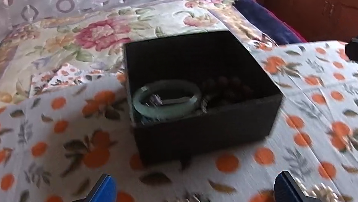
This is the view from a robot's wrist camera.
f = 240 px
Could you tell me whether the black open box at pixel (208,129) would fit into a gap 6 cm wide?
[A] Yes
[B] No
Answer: [B] No
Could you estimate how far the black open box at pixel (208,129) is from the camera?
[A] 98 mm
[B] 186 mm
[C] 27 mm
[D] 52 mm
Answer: [B] 186 mm
